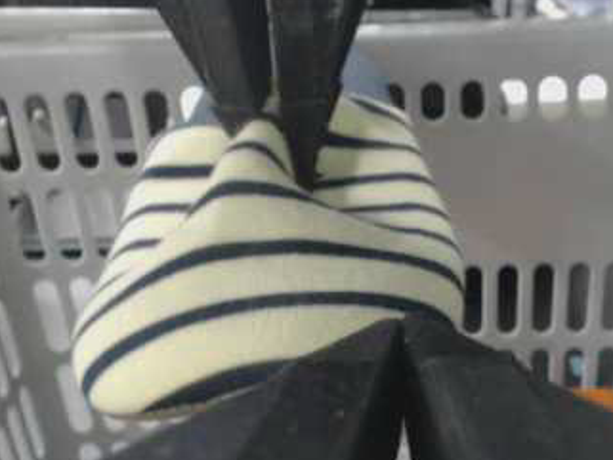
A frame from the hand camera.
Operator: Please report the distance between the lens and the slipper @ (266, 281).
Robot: ~24.5 cm
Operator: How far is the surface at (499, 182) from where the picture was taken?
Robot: ~42.4 cm
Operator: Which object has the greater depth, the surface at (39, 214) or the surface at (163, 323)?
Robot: the surface at (39, 214)
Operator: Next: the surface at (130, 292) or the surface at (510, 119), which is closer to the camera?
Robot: the surface at (130, 292)
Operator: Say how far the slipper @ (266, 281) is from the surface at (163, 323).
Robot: ~2.2 cm
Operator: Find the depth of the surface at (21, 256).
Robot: ~45.7 cm
